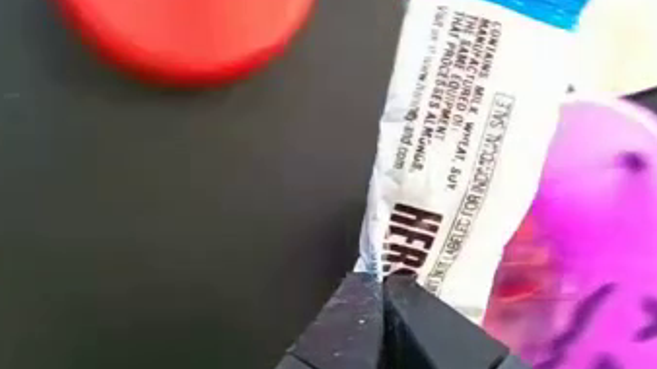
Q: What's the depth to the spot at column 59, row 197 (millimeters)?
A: Around 333 mm.
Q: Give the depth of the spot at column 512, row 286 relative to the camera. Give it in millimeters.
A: Around 404 mm.
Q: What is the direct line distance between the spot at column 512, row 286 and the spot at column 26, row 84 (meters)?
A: Around 0.311 m.
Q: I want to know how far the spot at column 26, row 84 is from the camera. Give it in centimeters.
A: Around 33.4 cm.
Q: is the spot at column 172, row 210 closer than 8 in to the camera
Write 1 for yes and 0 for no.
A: 0
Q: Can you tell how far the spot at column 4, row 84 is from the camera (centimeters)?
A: Around 33.0 cm.
